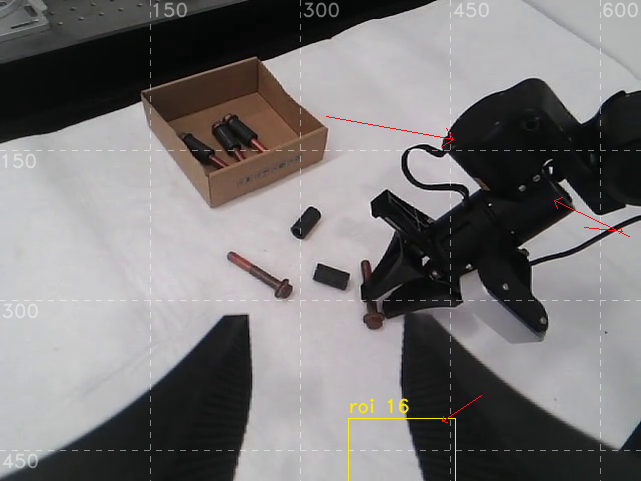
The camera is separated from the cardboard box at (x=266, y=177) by 0.55 m.
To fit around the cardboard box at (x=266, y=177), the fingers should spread 0.16 m.
